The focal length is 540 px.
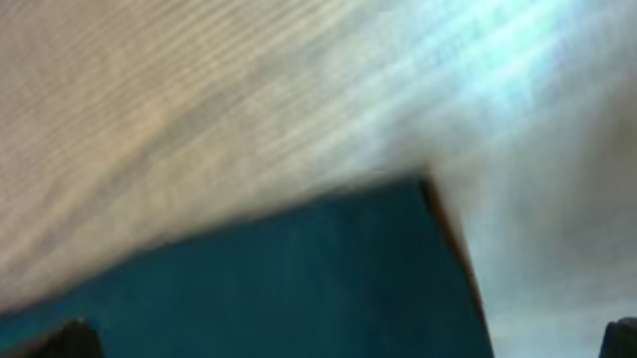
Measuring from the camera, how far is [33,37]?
25.7 cm

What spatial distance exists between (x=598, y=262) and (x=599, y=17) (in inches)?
3.09

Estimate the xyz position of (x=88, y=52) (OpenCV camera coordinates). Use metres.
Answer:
(-0.103, -0.057, 0.245)

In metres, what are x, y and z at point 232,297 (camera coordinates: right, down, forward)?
(-0.036, 0.050, 0.234)

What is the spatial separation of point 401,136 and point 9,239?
22.2cm

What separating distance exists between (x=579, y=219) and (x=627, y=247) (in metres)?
0.017

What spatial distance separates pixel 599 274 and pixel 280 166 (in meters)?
0.121

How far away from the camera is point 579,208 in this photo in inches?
6.72

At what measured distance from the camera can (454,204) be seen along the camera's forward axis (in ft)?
0.618

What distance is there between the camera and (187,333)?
0.817ft

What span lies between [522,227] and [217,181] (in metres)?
0.123

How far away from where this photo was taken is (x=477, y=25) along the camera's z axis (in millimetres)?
173

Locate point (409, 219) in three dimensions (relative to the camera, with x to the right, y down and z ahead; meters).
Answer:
(0.033, 0.014, 0.193)

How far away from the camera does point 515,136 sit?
0.175 metres

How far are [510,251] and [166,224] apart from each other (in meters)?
0.148

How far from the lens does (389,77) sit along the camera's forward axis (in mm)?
189

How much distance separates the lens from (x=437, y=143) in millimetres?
187

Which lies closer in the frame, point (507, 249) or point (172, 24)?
point (507, 249)

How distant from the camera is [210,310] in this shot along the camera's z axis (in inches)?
9.48

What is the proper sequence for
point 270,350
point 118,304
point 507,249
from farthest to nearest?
point 118,304 > point 270,350 > point 507,249

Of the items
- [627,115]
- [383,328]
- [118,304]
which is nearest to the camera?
[627,115]

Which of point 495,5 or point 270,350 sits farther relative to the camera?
point 270,350

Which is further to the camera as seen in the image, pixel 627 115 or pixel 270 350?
pixel 270 350
